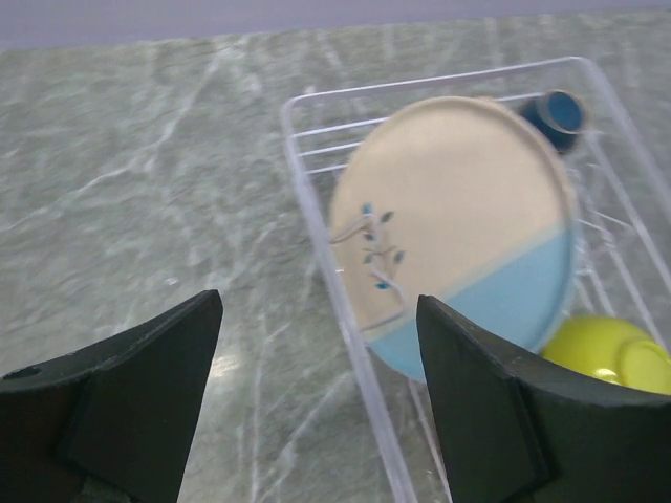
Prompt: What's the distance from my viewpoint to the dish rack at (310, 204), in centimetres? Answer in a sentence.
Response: From where the picture was taken, the dish rack at (310, 204) is about 41.3 cm away.

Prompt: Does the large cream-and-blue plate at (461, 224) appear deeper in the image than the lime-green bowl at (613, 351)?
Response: Nope.

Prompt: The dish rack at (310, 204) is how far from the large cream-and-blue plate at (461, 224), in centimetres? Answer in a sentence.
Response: The estimated distance from the dish rack at (310, 204) to the large cream-and-blue plate at (461, 224) is 17.6 cm.

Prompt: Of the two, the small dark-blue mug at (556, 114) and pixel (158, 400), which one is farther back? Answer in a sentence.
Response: Measured from the camera, the farther of the small dark-blue mug at (556, 114) and pixel (158, 400) is the small dark-blue mug at (556, 114).

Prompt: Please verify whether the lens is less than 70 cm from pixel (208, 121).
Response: Yep.

